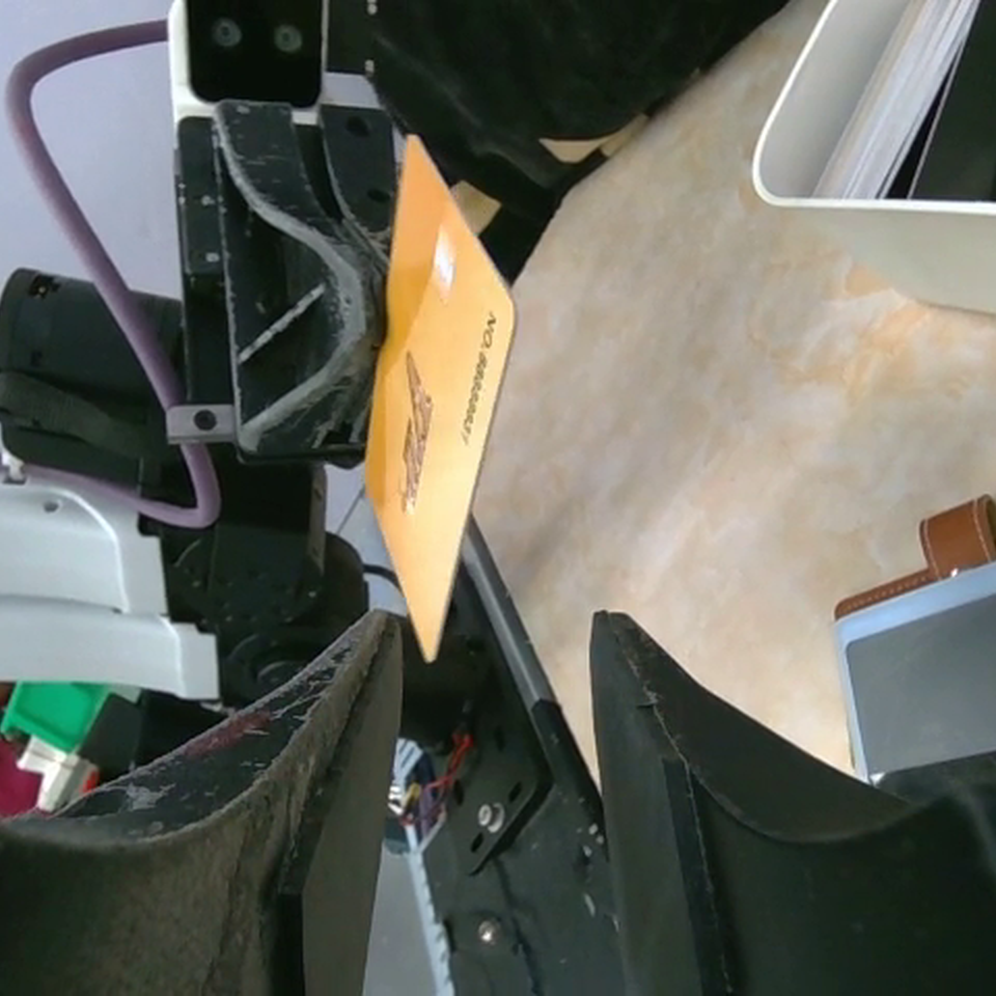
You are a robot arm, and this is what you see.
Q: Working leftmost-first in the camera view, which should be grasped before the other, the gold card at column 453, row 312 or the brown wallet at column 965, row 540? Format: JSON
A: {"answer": "the gold card"}
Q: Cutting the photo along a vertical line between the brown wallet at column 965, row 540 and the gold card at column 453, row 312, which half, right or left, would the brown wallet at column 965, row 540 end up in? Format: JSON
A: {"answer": "right"}
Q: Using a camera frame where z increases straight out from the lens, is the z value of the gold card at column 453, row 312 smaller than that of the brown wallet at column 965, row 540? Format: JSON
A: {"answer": "yes"}
